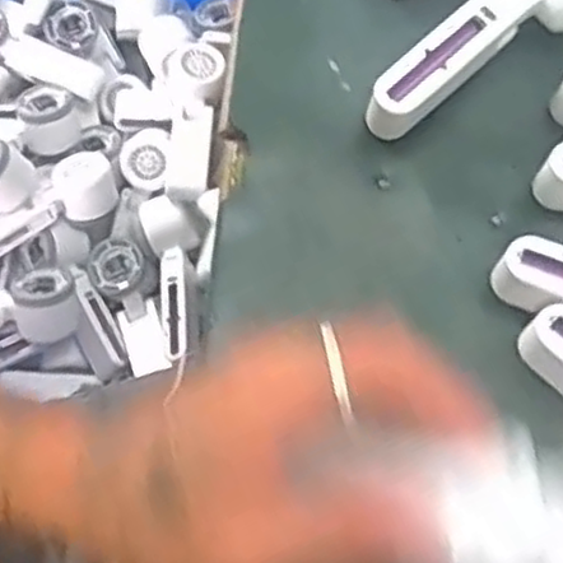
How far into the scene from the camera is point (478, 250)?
1.523 feet

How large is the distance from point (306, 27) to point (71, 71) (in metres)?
0.498

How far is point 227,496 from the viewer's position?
1.034 ft

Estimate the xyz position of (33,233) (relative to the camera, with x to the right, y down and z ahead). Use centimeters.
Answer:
(-23.8, -4.6, 84.2)

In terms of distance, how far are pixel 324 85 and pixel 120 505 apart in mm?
258

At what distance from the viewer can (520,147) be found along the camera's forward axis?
1.578 feet

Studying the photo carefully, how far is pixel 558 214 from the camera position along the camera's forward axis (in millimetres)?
468

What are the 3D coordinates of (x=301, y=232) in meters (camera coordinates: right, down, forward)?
(0.010, -0.026, 0.459)

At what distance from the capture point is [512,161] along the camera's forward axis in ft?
1.569

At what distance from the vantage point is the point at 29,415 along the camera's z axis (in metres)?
0.352

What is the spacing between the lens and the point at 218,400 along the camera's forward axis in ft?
1.055

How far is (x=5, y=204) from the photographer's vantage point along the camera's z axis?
834 mm

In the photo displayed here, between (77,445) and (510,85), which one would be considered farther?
(510,85)

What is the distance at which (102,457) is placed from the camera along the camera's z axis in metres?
0.328

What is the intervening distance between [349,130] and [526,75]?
0.340 ft

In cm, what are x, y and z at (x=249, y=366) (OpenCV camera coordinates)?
(-1.2, 2.9, 32.4)

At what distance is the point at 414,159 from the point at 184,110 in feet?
1.416

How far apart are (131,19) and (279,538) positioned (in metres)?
0.761

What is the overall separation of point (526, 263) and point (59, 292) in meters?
0.504
